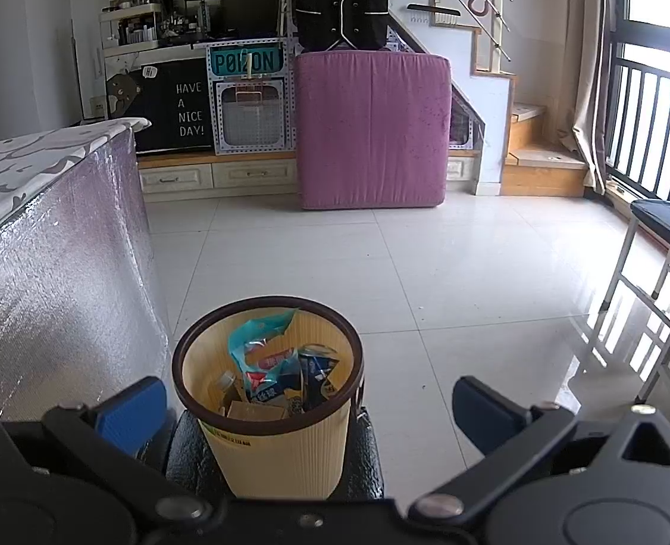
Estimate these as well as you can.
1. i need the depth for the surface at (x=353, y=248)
6.1 feet
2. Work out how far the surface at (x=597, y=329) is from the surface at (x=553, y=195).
4.2 feet
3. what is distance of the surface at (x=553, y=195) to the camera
7.9 feet
